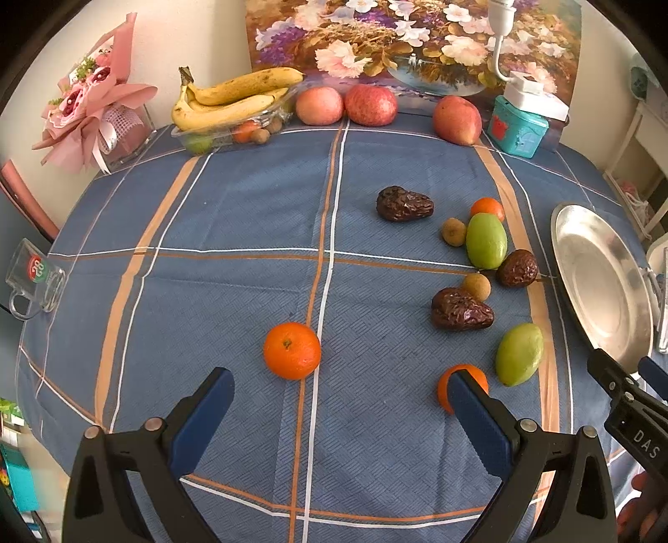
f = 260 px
How far is the spot at 344,445 from where the picture was taken? I need it in millimetres.
153 mm.
Along the viewing direction, how far away is the spot at 338,214? I need it in millimetres.
240 mm.
Please compute the straight-line distance between the spot at 152,260 and the spot at 167,306. I need it in millimetres.
72 mm.
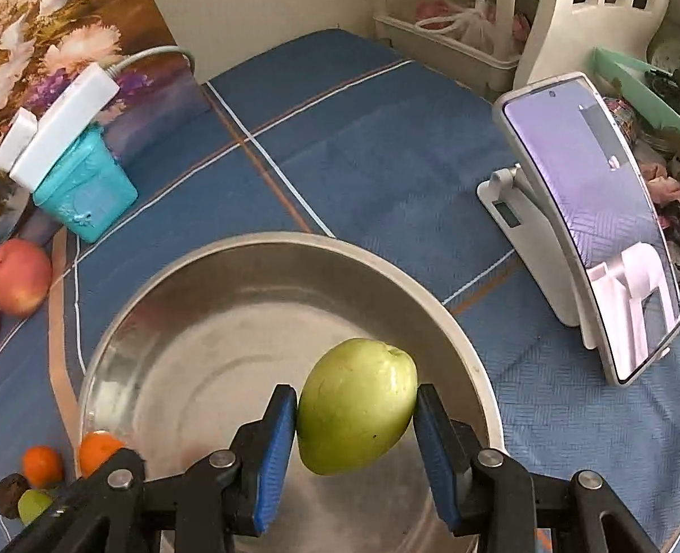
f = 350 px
How far is the spot at 489,338 from where the picture was taken? I need it in millimetres.
169 mm.
Along the viewing direction, how far away is the spot at 645,286? I need it in millimetres.
129 mm.
Please compute the straight-line distance between the spot at 645,286 and the spot at 325,29. I need it in millimetres.
457 mm.
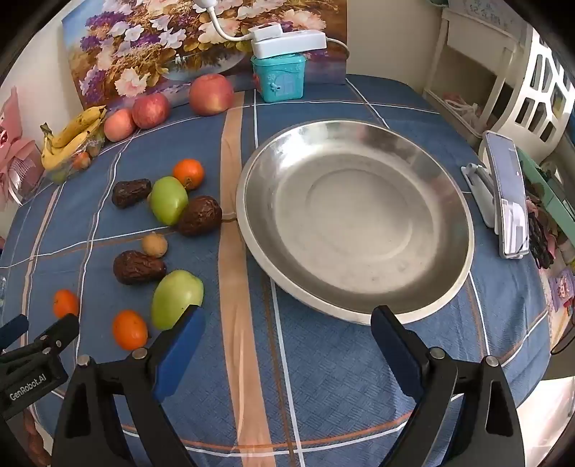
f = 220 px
How far is the spot at 268,309 from where the picture was taken? I need it in millimetres.
169 mm.
Along the viewing direction, how far away is the spot at 165,101? I need it in millimetres.
291 mm.
Please compute the straight-line distance between the spot at 387,244 and the spot at 268,309. I need it in millimetres.
122 mm.
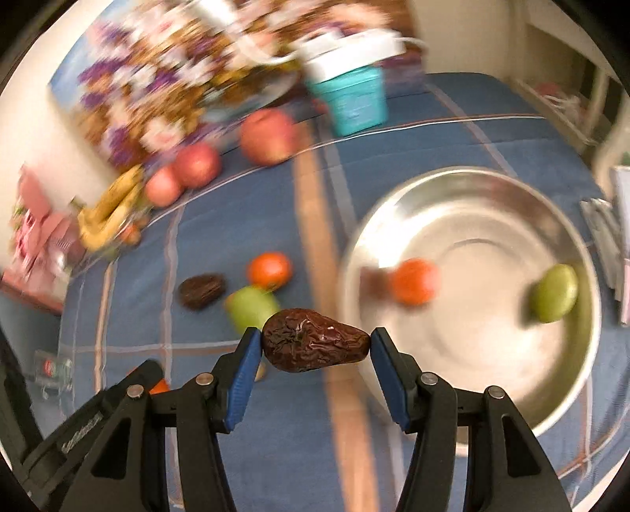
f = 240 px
How far is the spot at 485,384 from where the picture was taken? I need it in millimetres.
136 mm.
Along the viewing direction, how far away is the spot at 396,91? I need it in millimetres.
279 mm.
Please compute the straight-line distance between the spot at 308,243 and the spot at 396,91. I need it in millimetres.
286 mm.
